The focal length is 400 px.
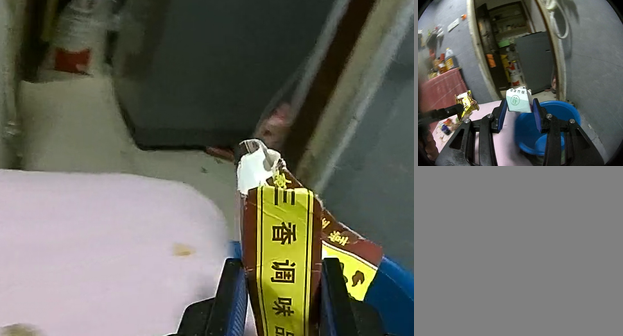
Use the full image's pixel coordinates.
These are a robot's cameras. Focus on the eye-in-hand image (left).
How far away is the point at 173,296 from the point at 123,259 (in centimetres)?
4.2

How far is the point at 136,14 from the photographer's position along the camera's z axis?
48.10 inches

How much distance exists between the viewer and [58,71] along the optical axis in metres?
1.463

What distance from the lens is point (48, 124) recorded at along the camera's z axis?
46.95 inches

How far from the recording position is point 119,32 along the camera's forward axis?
1460 mm

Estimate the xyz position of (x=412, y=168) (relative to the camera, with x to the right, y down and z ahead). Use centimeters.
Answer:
(45.2, 0.2, 78.5)

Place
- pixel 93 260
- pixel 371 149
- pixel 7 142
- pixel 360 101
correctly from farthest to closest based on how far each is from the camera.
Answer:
1. pixel 371 149
2. pixel 360 101
3. pixel 7 142
4. pixel 93 260

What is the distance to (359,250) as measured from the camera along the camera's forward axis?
4.97 inches

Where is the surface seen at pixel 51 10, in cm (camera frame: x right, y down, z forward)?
(-60.9, -58.3, 132.9)

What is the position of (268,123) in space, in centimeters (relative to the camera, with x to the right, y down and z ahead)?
(19.2, -14.1, 122.4)

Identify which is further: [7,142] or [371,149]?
[371,149]

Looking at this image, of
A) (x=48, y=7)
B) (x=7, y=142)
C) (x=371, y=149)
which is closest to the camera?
(x=7, y=142)

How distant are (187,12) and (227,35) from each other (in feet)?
0.455

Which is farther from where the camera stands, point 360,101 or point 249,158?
point 360,101

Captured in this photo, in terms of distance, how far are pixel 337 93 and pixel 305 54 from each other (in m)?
0.369

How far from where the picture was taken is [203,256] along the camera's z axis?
0.265 metres

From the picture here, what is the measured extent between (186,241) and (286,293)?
0.164 metres

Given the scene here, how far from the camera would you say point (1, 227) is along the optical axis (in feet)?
0.794

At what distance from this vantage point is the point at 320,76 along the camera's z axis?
89.1cm

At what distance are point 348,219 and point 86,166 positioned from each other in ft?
2.409

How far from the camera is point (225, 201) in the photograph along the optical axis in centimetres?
113.0

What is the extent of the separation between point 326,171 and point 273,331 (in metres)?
0.857

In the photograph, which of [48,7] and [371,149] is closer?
[371,149]
